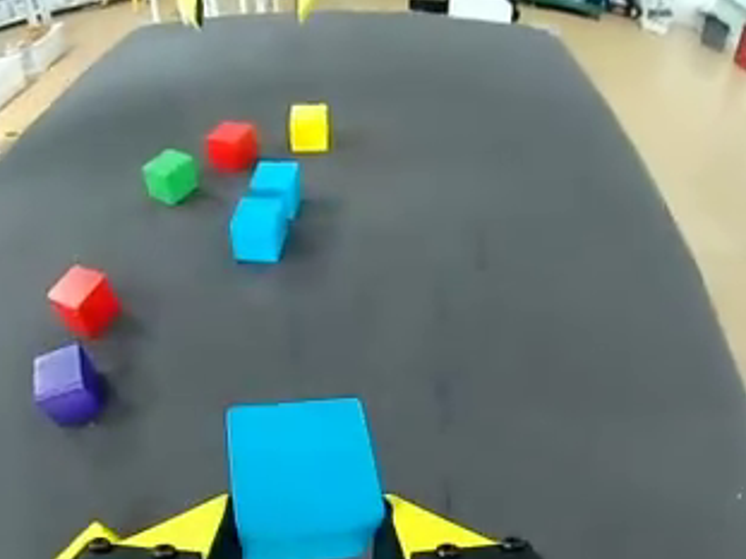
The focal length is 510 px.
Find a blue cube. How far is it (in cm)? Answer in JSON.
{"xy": [305, 493], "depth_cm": 9.2}
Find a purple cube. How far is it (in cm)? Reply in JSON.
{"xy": [65, 382], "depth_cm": 24.3}
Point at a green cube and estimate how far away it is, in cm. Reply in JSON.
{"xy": [173, 169], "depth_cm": 36.5}
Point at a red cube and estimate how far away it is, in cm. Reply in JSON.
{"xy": [82, 298], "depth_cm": 28.1}
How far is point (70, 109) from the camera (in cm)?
52.4
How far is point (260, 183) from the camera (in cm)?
34.5
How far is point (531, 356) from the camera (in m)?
0.28
